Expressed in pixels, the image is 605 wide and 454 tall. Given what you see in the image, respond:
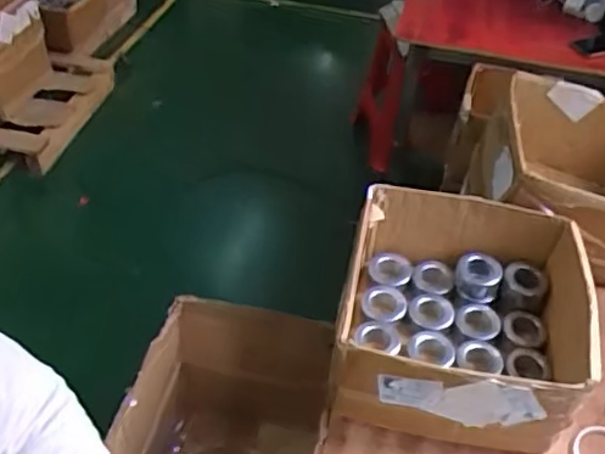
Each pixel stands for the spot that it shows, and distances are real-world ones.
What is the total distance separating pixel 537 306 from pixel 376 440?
32.4cm

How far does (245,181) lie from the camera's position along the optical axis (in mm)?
2415

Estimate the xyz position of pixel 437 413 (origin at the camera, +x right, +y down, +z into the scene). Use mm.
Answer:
(173, 238, 854)

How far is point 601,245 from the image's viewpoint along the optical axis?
1060mm

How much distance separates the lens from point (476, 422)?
0.845 meters

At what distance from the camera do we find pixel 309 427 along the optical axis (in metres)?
1.196

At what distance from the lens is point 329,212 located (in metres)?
2.352

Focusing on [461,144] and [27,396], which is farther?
[461,144]

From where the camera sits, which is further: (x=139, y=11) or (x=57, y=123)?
(x=139, y=11)

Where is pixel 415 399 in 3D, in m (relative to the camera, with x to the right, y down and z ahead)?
(0.143, 0.219, 0.849)

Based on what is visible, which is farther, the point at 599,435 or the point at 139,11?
the point at 139,11

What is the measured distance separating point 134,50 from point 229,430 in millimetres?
1768

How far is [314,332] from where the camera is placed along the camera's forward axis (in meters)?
1.063

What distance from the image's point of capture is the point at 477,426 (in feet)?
2.791

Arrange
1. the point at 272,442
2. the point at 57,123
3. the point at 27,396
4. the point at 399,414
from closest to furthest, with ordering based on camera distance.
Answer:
the point at 27,396 → the point at 399,414 → the point at 272,442 → the point at 57,123

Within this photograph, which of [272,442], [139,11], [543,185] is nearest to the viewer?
[543,185]

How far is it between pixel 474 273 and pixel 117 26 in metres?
2.091

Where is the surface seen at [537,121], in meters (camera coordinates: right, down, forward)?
(0.450, -0.203, 1.283)

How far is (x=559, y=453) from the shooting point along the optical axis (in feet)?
2.955

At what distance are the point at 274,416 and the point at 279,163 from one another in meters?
1.340

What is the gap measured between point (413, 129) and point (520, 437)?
3.495 ft

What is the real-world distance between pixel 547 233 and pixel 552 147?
350 mm

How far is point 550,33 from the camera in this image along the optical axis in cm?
170.8
